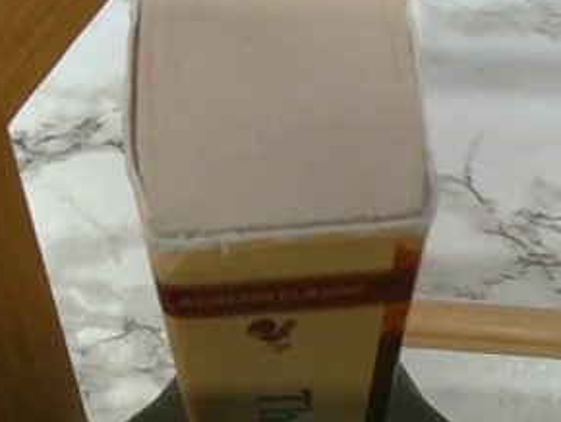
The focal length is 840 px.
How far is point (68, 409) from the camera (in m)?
0.108
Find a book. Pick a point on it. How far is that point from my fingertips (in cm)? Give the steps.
Where the fingertips would meet: pixel (296, 347), depth ≈ 14.9 cm
Book: pixel (279, 155), depth ≈ 5.8 cm
Forward = object depth - fingertip depth = 5.8 - 14.9 = -9.1 cm
Right of the fingertips ≈ 0.3 cm
Down from the fingertips ≈ -2.4 cm
Distance = sqrt(forward^2 + right^2 + down^2) = sqrt((-9.1)^2 + 0.3^2 + (-2.4)^2) = 9.4 cm
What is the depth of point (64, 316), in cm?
30.4
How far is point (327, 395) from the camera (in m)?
0.076
